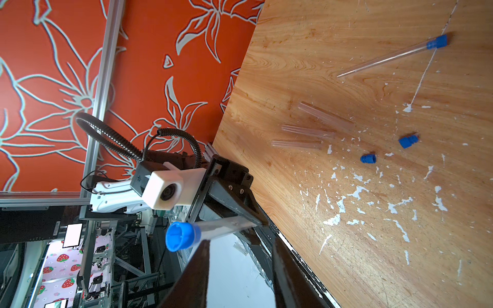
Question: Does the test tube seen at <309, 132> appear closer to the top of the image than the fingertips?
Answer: Yes.

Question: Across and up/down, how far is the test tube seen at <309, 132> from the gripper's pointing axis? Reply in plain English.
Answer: In the gripper's own frame, pointing the fingers straight at the test tube seen at <309, 132> calls for a shift of 16.4 cm right and 6.5 cm down.

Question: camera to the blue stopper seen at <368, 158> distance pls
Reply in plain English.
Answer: Measured from the camera, the blue stopper seen at <368, 158> is 31.2 cm away.

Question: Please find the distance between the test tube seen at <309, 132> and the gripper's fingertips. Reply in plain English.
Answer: Measured from the fingertips, the test tube seen at <309, 132> is 38.2 cm away.

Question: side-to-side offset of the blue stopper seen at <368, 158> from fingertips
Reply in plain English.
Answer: To line the gripper up with the blue stopper seen at <368, 158>, it needs to move 22.9 cm right.

